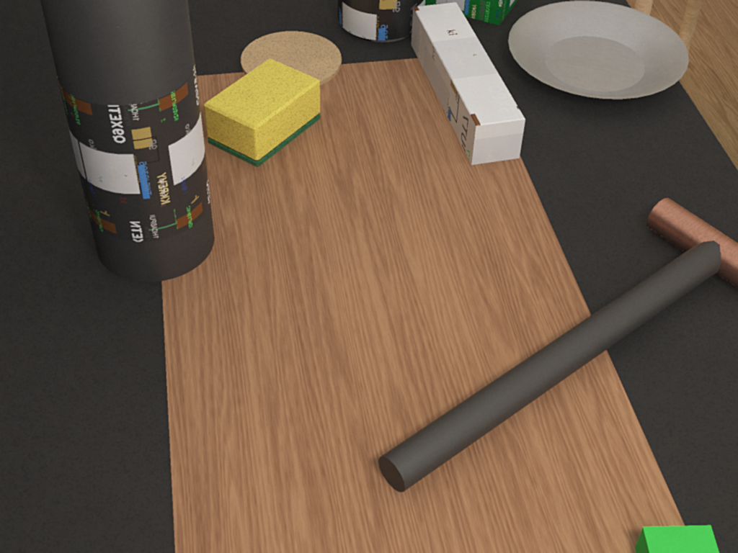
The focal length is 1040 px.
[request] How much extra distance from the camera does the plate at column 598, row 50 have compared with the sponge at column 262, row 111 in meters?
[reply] 0.144 meters
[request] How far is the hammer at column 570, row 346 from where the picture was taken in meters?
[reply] 0.685 meters
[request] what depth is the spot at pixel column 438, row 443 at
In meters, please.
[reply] 0.629 meters
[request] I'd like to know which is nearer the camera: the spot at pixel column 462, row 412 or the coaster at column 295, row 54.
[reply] the spot at pixel column 462, row 412
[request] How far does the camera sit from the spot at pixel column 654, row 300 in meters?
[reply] 0.721 meters
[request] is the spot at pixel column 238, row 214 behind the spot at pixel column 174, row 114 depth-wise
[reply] yes
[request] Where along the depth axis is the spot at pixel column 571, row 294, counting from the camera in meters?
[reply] 0.755 meters
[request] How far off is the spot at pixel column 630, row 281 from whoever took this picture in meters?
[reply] 0.767 meters
